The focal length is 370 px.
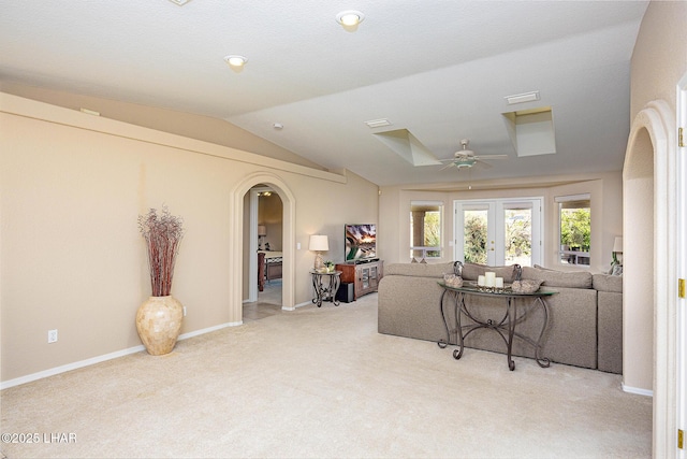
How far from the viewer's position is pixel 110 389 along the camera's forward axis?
10.6 ft

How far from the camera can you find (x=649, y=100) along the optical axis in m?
2.46

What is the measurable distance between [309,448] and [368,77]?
3.45m

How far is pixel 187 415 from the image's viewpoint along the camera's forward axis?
278cm

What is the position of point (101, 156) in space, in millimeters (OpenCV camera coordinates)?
(-2542, -767, 3926)

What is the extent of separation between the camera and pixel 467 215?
899 centimetres

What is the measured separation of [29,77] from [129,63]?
102 centimetres

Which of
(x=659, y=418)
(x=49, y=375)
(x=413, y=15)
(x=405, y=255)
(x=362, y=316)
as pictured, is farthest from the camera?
(x=405, y=255)

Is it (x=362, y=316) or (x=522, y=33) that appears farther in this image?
(x=362, y=316)

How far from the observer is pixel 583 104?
4.36 metres

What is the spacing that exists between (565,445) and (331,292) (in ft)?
15.8

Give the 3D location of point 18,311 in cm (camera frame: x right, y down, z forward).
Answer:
(-291, 73, 335)

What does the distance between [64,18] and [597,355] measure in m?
5.26

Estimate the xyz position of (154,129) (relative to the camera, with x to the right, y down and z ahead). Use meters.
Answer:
(-2.30, -1.21, 4.53)

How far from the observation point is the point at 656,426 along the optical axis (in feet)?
6.85

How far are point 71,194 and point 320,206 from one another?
413 cm

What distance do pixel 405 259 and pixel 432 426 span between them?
21.3ft

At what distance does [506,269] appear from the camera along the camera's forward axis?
14.4ft

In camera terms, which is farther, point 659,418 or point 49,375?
point 49,375

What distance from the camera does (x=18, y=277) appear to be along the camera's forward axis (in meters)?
3.35

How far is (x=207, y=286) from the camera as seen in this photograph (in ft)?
16.6

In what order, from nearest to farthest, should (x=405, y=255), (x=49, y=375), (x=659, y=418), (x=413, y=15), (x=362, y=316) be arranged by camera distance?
(x=659, y=418) < (x=413, y=15) < (x=49, y=375) < (x=362, y=316) < (x=405, y=255)

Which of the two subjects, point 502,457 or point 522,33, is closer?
point 502,457
